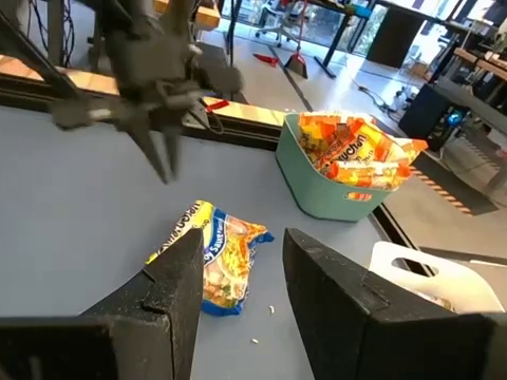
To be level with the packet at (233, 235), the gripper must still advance 9.8 in.
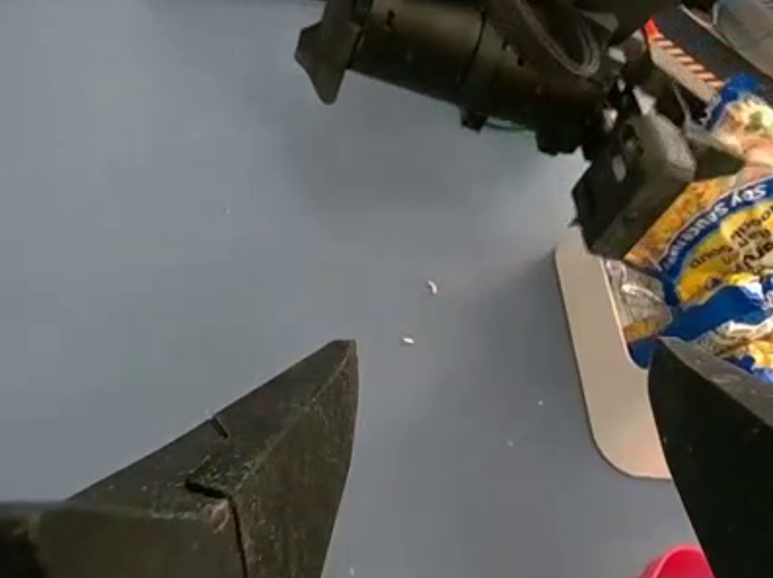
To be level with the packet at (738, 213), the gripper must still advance 7.2 in.
